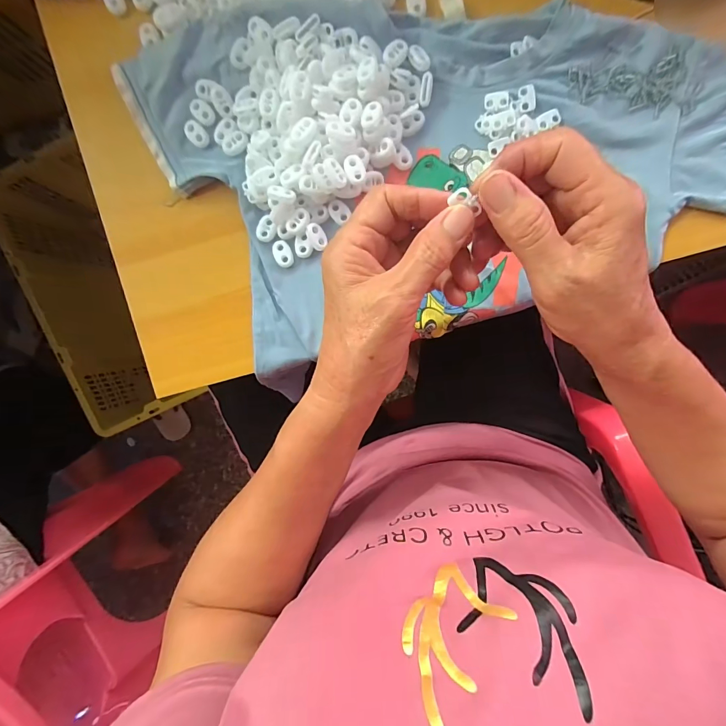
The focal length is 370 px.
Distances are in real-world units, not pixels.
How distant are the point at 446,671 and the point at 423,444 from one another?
0.758ft

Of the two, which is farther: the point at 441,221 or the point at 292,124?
the point at 292,124

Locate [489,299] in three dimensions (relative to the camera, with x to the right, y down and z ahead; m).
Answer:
(0.106, -0.053, 0.309)

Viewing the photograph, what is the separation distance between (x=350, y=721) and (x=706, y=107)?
1.500 feet

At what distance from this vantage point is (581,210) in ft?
0.603

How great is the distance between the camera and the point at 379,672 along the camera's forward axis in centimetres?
16.3

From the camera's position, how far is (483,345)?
510 millimetres

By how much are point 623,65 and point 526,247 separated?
23.4 cm

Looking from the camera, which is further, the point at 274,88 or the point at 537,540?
the point at 274,88

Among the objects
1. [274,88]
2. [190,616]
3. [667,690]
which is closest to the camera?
[667,690]

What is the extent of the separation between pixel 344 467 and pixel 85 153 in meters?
0.343

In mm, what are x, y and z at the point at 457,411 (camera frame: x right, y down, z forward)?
(130, 68, 510)

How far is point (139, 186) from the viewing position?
0.335m

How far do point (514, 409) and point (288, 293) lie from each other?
33.9 cm

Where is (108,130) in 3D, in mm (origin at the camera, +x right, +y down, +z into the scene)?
(-222, -203, 322)

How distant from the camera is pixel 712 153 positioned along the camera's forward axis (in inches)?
11.46

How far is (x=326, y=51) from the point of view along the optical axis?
0.921 ft

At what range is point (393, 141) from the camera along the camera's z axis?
292 millimetres

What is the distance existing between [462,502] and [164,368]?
10.59 inches

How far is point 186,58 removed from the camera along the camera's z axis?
0.973 feet

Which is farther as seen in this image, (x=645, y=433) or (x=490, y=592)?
(x=645, y=433)

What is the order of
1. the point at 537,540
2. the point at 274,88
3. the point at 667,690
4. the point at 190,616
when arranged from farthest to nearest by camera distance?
1. the point at 274,88
2. the point at 190,616
3. the point at 537,540
4. the point at 667,690

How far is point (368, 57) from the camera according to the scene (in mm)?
272
